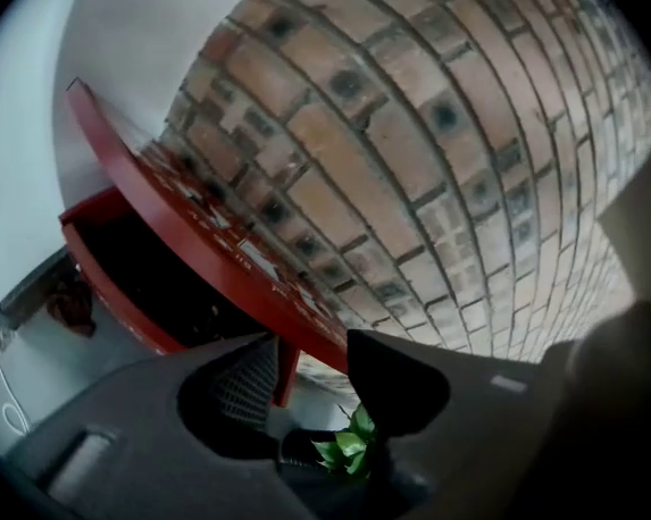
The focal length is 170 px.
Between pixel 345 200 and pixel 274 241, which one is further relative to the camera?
pixel 274 241

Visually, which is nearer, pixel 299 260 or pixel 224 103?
pixel 224 103

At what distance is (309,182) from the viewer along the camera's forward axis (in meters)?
0.201

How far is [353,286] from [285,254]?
0.421ft

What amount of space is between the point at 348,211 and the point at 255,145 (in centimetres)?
14.8

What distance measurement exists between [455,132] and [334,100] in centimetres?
13.6

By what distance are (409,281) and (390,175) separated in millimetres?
170

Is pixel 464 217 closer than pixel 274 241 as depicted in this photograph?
Yes

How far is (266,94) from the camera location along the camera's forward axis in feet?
0.463

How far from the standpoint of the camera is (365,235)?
0.232m

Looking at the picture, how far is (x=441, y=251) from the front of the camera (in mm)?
224

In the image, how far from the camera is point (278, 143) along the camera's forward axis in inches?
6.96

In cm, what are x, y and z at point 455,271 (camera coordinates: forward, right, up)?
(24.1, 20.7, -2.1)

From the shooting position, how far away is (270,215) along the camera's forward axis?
0.783ft

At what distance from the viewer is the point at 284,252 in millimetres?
276

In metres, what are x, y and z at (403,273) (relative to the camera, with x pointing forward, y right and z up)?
(0.259, 0.124, -0.021)

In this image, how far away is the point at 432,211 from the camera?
0.194m

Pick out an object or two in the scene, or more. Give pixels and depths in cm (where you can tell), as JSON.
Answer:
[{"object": "brick wall", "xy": [430, 135], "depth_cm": 14.4}, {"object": "red fire extinguisher box", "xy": [113, 305]}, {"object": "green plant", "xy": [344, 446]}]
